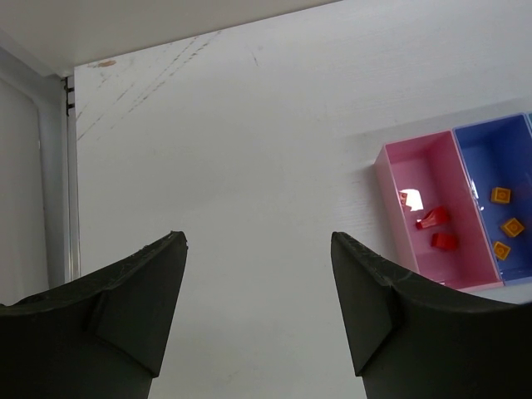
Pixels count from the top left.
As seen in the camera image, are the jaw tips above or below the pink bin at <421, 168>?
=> Below.
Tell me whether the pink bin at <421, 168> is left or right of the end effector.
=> right
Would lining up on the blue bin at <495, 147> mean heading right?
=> Yes.
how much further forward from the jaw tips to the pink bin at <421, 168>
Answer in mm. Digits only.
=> 213
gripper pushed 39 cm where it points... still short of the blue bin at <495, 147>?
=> No.
